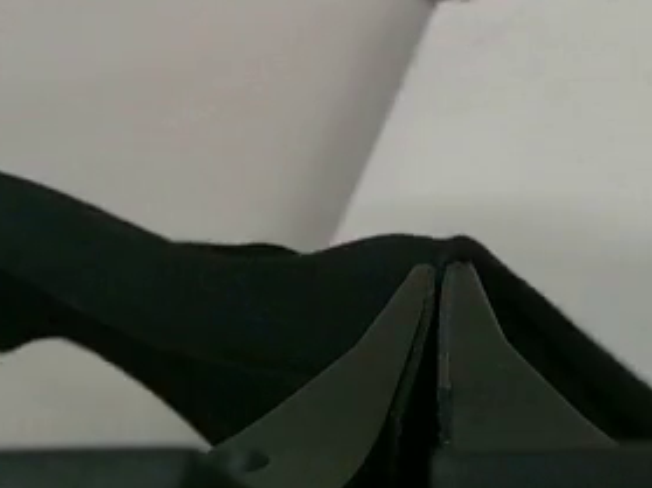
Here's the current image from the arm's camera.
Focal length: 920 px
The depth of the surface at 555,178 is 0.785 meters.
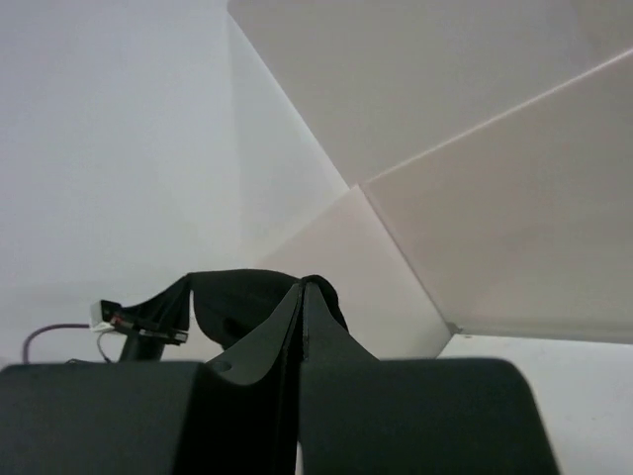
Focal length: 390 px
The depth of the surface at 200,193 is 0.981 meters.
